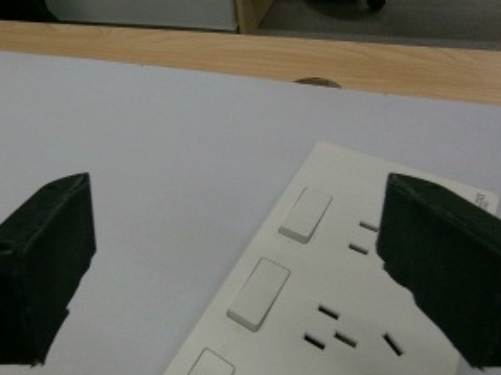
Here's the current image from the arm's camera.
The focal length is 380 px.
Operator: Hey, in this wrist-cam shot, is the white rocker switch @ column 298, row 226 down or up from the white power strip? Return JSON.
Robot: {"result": "up"}
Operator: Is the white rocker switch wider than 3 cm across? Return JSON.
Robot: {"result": false}
